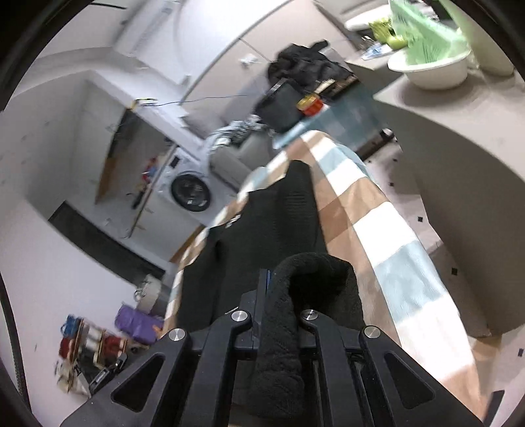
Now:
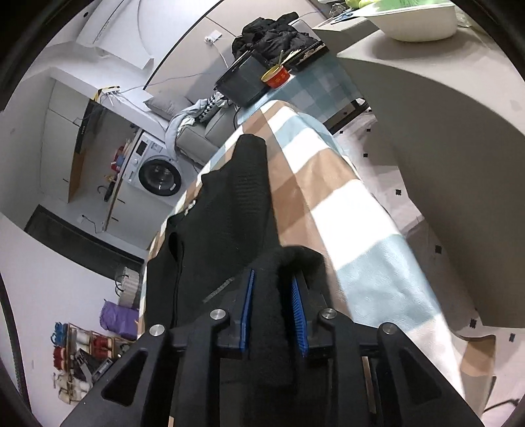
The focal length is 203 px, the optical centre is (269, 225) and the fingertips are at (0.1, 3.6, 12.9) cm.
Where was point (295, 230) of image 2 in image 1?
[340, 240]
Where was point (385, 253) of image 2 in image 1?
[409, 255]
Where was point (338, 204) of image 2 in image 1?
[374, 220]
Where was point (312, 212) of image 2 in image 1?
[354, 226]
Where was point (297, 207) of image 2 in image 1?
[341, 222]
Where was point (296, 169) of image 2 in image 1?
[340, 193]
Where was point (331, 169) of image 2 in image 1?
[369, 193]
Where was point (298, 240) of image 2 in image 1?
[342, 248]
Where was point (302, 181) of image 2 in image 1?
[345, 202]
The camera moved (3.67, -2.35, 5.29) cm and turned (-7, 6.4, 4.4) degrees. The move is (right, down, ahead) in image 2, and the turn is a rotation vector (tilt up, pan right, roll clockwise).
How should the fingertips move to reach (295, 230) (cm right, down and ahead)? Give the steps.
In image 1: (340, 240)
Lens distortion: too large to triangulate
Depth ≈ 20.5 cm
Right of the camera = (x − centre x) × depth / focal length = (295 − 269) × 20.5 / 203 = 2.6 cm
Down from the camera = (y − centre y) × depth / focal length = (230 − 225) × 20.5 / 203 = 0.5 cm
Offset = (right, down, depth) − fingertips = (2.6, 0.5, 20.5) − (0.1, 3.6, 12.9) = (2.5, -3.1, 7.6) cm
Between the fingers? no
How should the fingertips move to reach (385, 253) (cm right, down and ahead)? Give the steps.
In image 1: (409, 255)
Lens distortion: large, but it mostly cancels out here
Corrected for the turn = (409, 255) rotated by (7, -6.4, -4.4) degrees = (378, 220)
Parallax in y = 220 − 253 = -33 px
Pixels from centre = 220 − 225 = -5 px
Depth = (focal length × move down − pixels from centre × move ahead) / parallax = (203 × (-2.35) − (-5) × 5.29) / (-33) = (-477.05 − (-26.45)) / (-33) = -450.6 / (-33) = 13.7 cm
Right of the camera ≈ 9.0 cm
Down from the camera ≈ 2.2 cm
Offset = (right, down, depth) − fingertips = (9.0, 2.2, 13.7) − (0.1, 3.6, 12.9) = (8.9, -1.4, 0.8) cm
Between the fingers? no
